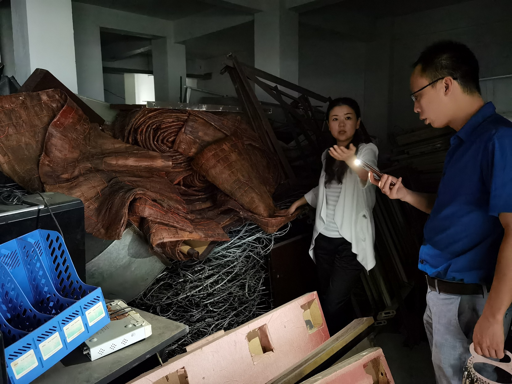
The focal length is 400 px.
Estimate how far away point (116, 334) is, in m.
1.360
